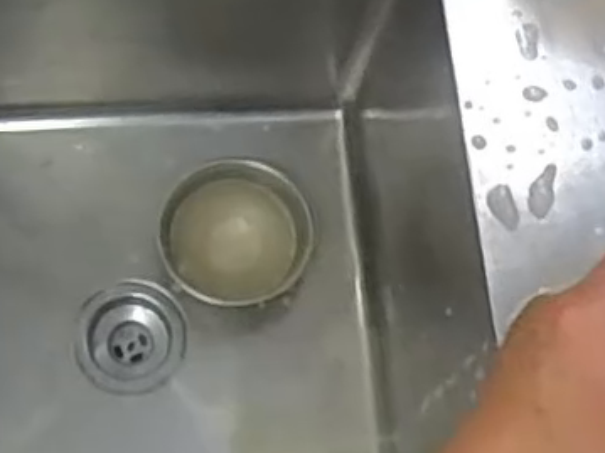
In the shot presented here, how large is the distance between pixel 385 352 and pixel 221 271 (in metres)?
0.182

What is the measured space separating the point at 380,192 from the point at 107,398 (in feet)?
1.176

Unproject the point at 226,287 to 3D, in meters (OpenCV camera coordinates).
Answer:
(-0.079, 0.062, 0.996)

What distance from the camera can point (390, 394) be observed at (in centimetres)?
96.9

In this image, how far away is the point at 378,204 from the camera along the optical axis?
103.9 cm

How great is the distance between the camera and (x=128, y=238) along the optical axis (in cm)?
107.0

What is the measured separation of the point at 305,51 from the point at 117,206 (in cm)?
27.2

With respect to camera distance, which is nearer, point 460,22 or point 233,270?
point 460,22

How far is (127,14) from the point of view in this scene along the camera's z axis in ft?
3.338

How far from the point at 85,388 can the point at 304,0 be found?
46.5 cm

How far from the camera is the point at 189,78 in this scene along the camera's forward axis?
3.550 ft

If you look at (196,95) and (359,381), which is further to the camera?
(196,95)

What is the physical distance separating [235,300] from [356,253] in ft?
0.463

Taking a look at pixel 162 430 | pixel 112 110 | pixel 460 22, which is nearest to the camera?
pixel 460 22

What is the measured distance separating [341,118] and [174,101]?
0.623ft

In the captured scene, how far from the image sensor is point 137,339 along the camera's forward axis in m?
1.010

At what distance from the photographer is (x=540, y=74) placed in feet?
2.380

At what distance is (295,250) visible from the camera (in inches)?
39.61

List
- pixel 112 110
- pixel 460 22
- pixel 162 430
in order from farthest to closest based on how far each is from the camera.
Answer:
1. pixel 112 110
2. pixel 162 430
3. pixel 460 22

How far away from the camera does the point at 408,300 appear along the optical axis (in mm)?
999

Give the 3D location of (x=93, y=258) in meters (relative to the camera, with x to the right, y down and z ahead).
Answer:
(-0.231, 0.036, 1.050)

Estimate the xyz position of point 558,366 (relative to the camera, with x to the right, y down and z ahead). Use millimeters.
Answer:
(98, 54, 394)
